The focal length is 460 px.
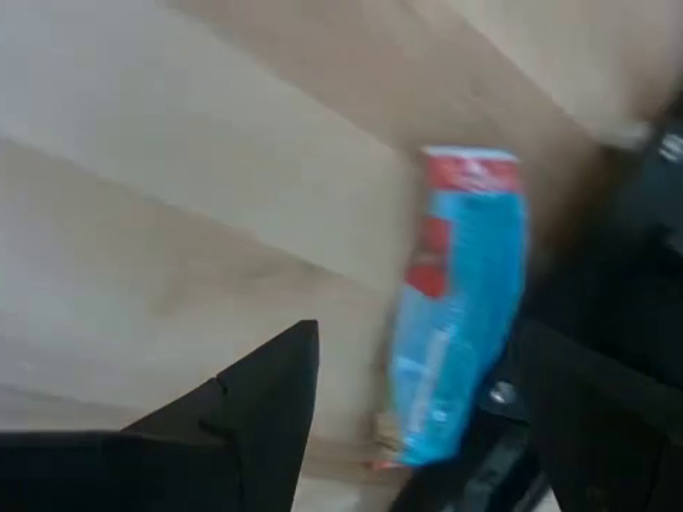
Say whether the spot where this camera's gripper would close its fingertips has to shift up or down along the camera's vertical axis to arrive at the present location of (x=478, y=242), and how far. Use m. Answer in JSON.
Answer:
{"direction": "up", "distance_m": 0.024}

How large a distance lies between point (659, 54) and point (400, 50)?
0.348ft

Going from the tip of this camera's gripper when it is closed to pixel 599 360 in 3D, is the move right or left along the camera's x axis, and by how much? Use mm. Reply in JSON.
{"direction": "right", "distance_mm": 29}

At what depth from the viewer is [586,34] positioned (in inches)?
5.91

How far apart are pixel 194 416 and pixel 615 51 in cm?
17.6

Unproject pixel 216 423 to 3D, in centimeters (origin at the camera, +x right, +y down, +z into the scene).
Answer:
(-1.6, 2.2, 6.2)

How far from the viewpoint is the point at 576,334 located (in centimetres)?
17.7

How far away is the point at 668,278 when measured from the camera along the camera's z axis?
6.10 inches

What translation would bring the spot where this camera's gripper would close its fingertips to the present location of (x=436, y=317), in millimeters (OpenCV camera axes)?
(15, 2, 49)

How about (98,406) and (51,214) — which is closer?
(51,214)

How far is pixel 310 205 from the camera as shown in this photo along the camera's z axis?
0.142 m

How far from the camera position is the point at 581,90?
0.520 feet

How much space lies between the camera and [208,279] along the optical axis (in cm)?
14.2

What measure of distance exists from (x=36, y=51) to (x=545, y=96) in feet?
0.480

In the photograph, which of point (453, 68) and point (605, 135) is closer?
point (453, 68)

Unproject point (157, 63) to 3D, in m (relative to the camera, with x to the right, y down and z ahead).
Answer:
(-0.044, -0.047, 0.115)

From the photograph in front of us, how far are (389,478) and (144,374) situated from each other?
0.402ft

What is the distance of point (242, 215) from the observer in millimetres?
137

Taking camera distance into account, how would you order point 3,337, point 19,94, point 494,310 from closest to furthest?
1. point 19,94
2. point 3,337
3. point 494,310

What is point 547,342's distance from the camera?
8.9 centimetres

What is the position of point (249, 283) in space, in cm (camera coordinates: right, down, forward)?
(-2.8, 0.9, 14.7)

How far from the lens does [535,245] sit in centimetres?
18.1

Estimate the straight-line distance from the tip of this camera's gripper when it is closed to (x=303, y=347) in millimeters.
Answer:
30

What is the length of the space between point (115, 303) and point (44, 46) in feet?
0.221

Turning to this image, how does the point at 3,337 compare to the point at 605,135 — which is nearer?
the point at 3,337

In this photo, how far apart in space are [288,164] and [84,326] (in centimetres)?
7.4

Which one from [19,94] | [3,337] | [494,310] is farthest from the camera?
[494,310]
